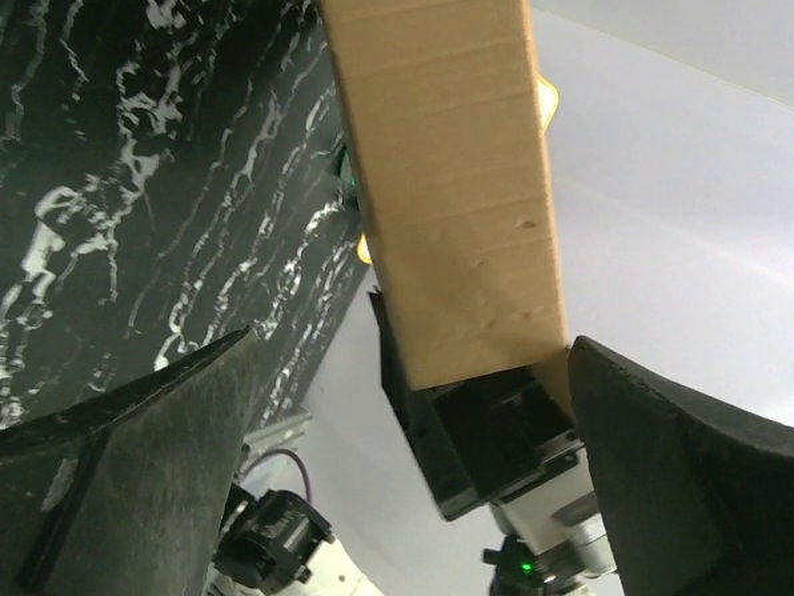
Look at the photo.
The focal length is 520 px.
lateral delta fingertips to the box at (430, 36)
[inches] Count right as positive.
=> +0.2
Along the gripper's pointing direction, would the box at (430, 36) lie beyond a 6 inches advance?
=> No.
